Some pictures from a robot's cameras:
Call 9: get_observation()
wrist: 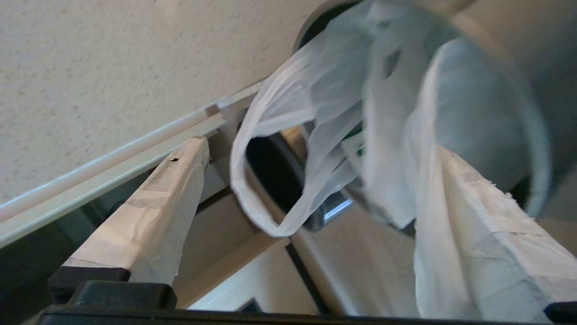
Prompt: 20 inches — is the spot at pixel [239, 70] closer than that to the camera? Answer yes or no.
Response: Yes

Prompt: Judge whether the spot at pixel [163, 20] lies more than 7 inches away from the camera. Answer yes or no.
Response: Yes

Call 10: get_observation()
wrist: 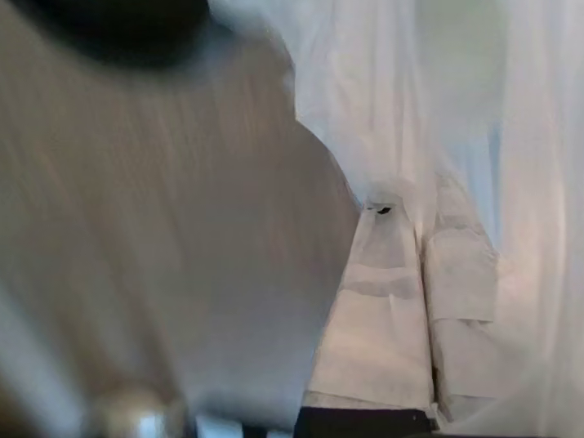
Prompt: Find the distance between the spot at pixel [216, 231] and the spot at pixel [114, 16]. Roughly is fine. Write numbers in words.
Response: Sixteen inches

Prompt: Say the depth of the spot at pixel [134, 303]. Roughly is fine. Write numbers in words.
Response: Thirty-eight inches

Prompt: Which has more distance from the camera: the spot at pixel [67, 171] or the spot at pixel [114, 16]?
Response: The spot at pixel [67, 171]

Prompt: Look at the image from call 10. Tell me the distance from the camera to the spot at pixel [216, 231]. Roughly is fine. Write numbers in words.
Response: Thirty-two inches

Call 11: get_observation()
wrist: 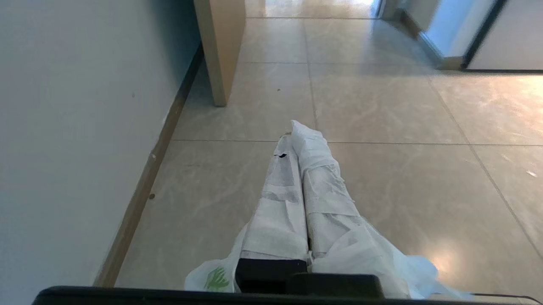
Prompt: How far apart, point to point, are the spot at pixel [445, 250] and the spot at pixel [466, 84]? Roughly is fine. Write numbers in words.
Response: Thirty-eight inches

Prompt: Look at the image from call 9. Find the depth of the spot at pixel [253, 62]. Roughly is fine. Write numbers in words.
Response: Sixteen inches

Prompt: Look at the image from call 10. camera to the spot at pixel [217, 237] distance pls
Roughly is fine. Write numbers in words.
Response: Thirty-three inches

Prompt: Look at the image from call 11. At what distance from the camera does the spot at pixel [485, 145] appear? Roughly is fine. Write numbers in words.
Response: Forty-three inches

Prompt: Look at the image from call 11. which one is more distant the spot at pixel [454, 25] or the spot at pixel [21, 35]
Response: The spot at pixel [454, 25]

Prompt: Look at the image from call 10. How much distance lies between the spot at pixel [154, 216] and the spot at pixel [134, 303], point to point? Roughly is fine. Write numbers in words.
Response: Seven inches

